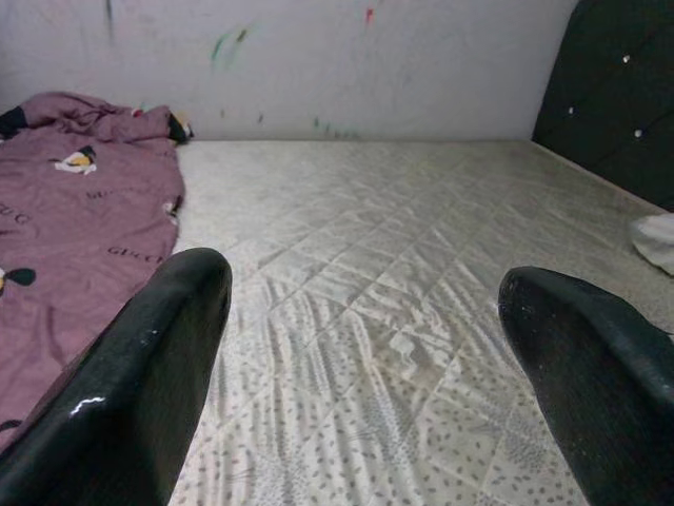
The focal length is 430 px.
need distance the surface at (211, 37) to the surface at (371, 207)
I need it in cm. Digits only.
70.7

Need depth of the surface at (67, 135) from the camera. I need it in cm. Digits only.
112.3

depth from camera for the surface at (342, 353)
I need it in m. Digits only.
0.630

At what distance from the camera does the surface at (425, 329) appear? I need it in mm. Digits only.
688

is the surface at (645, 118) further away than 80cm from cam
Yes.

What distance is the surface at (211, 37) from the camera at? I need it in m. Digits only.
1.229

